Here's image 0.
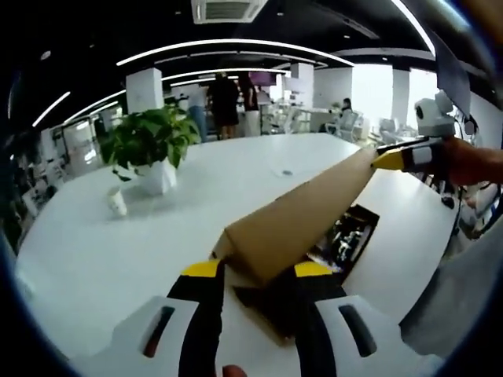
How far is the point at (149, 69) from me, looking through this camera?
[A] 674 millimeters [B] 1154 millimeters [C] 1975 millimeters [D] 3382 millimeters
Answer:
D
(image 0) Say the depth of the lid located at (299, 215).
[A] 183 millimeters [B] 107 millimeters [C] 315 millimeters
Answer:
B
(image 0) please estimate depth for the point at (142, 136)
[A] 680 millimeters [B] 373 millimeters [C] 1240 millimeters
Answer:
B
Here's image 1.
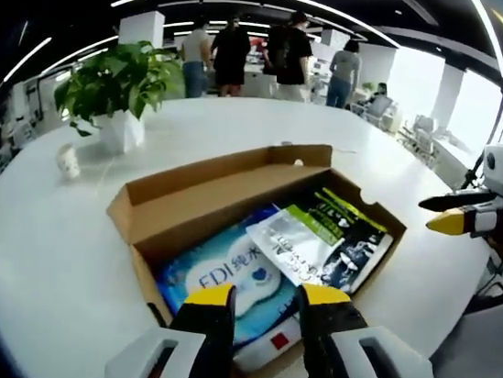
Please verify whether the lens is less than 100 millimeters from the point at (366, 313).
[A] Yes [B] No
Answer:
B
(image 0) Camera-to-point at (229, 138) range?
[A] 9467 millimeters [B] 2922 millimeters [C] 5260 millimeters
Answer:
B
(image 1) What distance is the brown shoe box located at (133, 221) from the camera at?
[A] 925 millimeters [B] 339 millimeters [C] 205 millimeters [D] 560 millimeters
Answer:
C
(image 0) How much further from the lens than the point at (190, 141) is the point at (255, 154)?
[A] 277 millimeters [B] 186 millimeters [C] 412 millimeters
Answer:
A
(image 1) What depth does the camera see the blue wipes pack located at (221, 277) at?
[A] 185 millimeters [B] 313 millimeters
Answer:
A
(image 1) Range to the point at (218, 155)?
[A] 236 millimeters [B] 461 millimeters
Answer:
B
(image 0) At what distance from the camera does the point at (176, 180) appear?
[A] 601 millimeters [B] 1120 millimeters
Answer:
A
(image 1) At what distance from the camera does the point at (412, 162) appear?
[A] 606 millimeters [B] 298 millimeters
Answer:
A
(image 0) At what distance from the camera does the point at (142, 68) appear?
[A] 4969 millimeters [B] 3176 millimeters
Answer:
B
